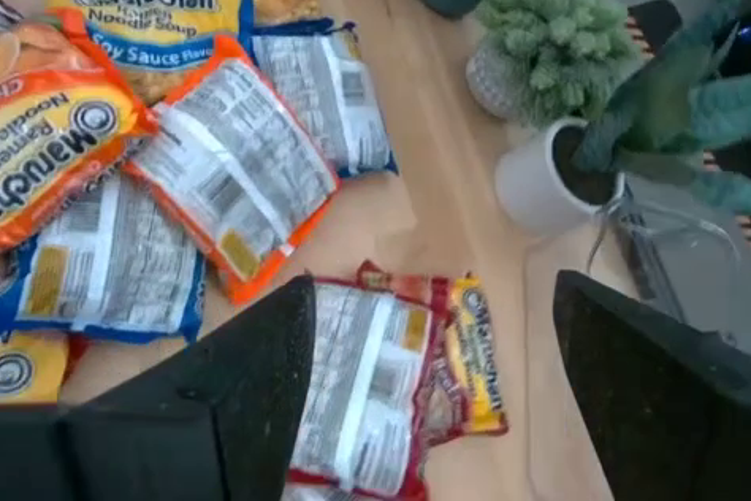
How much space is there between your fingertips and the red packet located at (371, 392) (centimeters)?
Approximately 22.7 centimeters.
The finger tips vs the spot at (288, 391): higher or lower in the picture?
Higher.
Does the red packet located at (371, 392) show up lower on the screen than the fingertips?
Yes.
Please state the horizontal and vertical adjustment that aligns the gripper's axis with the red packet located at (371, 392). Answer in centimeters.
1.9 centimeters left, then 15.6 centimeters down.
